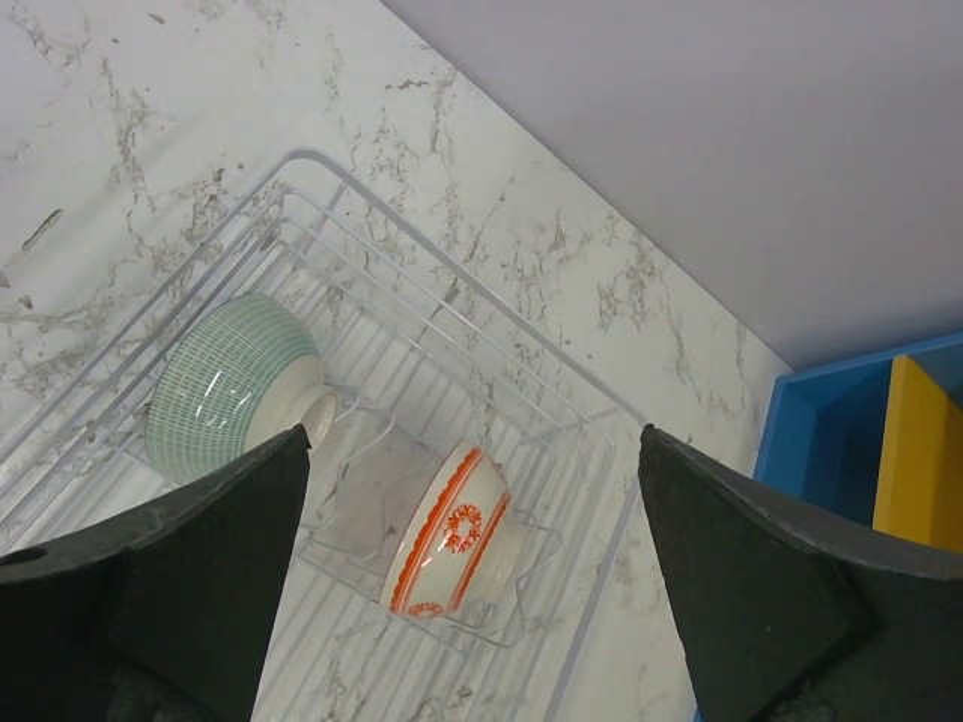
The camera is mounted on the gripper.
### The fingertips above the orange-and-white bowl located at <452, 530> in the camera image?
Yes.

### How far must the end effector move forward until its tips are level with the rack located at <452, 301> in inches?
Roughly 11.1in ahead of the tips.

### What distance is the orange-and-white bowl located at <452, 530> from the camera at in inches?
I'd say 12.3in.

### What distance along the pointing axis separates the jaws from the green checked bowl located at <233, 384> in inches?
Still 3.7in.

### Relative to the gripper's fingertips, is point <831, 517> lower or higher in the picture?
Point <831, 517> is lower in the picture.

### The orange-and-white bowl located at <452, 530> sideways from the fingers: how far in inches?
Close to 0.5in left.

